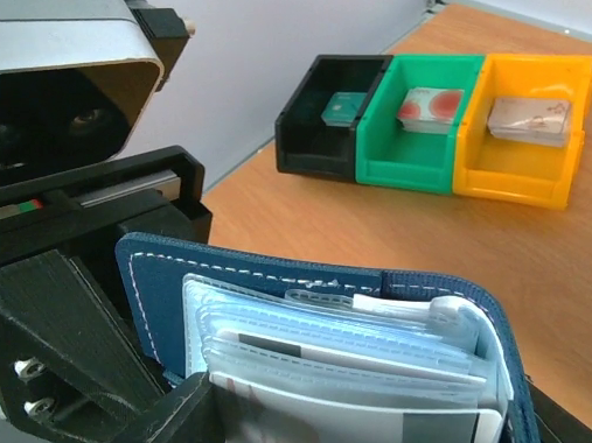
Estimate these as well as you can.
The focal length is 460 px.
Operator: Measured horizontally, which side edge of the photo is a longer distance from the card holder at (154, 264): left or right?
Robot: right
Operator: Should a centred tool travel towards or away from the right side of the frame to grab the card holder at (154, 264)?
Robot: away from
